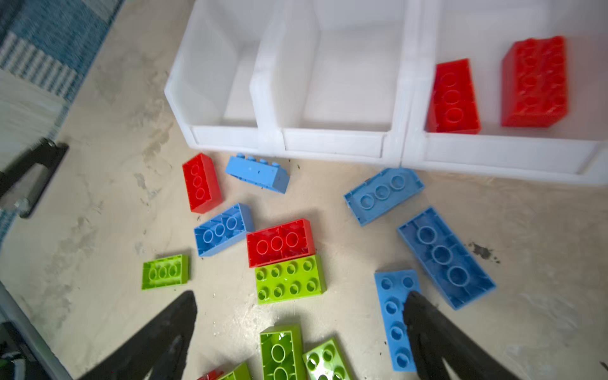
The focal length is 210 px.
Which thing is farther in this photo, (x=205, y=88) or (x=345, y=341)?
(x=205, y=88)

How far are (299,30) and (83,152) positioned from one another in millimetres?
458

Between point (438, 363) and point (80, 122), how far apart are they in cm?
64.1

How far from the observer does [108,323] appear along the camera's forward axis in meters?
0.283

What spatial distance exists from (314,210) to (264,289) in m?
0.087

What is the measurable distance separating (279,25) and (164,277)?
0.933 feet

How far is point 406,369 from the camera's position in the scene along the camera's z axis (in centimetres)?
15.3

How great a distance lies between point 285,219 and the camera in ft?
0.766

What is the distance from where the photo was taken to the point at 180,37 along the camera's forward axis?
1.267 ft

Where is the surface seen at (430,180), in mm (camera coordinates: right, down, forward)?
(118, -6, 195)

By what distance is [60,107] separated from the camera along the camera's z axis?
1.645 feet

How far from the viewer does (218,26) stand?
0.887 feet

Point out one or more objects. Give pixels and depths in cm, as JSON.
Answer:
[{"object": "blue lego", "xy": [389, 306], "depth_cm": 16.6}]

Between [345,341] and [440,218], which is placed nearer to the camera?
[440,218]

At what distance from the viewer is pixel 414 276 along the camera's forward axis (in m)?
0.165

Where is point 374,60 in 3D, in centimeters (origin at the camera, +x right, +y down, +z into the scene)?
(8.2, -13.4, 23.9)

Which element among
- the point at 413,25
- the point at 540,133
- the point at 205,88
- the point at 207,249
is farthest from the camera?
the point at 205,88

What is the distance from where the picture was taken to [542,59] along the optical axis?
0.168 metres
